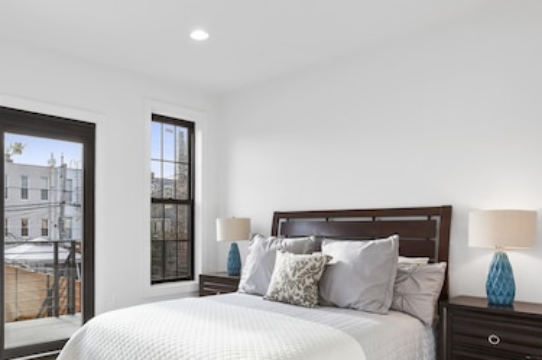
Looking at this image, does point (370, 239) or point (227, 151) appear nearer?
point (370, 239)

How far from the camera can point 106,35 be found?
3337 millimetres

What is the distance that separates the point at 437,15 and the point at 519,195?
4.57 feet

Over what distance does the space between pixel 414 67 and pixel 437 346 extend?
212cm

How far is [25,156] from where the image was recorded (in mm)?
3369

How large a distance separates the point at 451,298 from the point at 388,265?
603mm

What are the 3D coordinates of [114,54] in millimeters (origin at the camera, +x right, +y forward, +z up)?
(-1378, 3698, 1095)

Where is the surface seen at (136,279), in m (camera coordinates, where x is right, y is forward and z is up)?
(-1.32, 3.97, -0.98)

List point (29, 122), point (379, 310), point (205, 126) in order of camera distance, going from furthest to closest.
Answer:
point (205, 126), point (29, 122), point (379, 310)

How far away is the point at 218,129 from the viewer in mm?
5002

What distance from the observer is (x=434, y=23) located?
142 inches

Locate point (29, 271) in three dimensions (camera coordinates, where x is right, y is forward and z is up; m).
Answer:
(-2.10, 3.37, -0.78)

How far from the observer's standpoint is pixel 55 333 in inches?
137

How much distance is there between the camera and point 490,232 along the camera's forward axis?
2.86m

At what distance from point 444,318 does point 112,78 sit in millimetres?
3385

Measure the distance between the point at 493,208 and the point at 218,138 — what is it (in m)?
2.83

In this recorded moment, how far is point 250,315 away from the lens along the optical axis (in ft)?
8.32

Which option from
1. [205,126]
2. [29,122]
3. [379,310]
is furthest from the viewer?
[205,126]

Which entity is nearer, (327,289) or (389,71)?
(327,289)

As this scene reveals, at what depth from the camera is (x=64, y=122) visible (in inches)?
142

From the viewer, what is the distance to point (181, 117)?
15.2 feet

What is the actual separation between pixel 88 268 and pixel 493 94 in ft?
11.4
